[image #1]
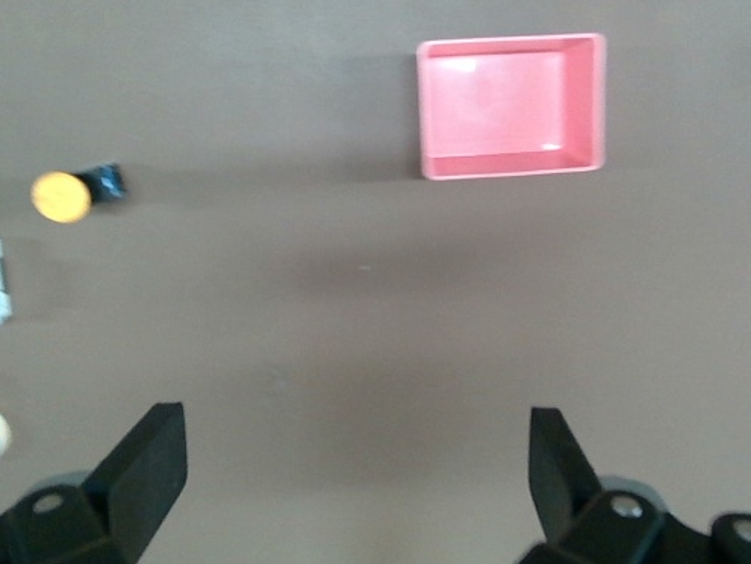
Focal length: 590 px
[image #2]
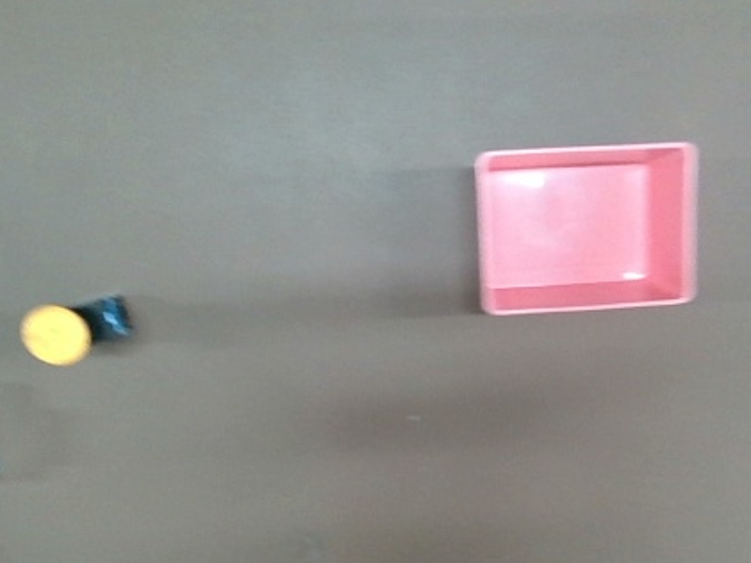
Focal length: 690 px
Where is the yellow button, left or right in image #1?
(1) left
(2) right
1
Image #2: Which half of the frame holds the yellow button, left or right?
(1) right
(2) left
2
